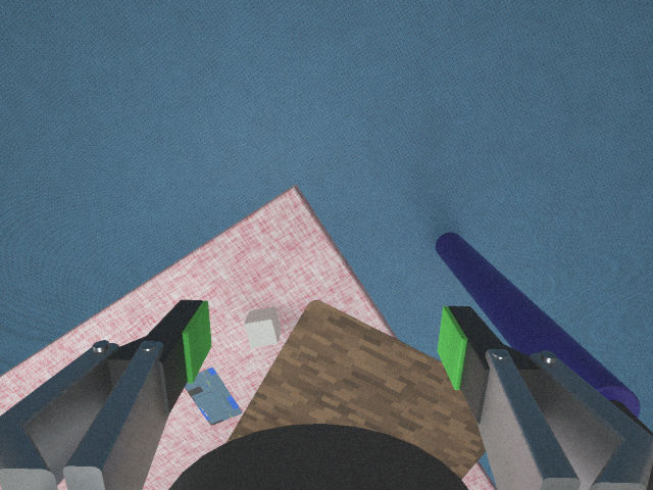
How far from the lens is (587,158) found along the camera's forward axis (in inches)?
45.81

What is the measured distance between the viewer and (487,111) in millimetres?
1128

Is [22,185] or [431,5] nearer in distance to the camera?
[431,5]

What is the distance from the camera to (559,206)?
120.8cm

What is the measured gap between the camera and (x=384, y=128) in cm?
114.6

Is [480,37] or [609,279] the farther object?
[609,279]

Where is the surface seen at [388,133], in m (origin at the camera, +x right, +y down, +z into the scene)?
(0.182, -0.329, 1.150)

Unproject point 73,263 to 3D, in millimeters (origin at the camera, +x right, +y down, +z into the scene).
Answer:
(-835, 62, 1291)

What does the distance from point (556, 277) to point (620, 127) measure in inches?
18.94

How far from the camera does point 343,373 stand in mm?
541

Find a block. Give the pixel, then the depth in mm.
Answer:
(262, 327), 483 mm

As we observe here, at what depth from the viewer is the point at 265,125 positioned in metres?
1.149

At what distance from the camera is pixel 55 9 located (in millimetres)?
1066

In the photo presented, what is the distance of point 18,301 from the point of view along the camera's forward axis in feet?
4.385

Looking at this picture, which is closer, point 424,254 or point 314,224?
point 314,224

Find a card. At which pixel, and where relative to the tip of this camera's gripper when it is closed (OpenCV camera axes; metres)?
[212, 397], offset (-0.162, 0.184, 0.395)

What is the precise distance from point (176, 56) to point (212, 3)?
0.570 ft

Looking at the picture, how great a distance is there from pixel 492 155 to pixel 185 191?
93.9 cm

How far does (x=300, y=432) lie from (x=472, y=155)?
4.010ft
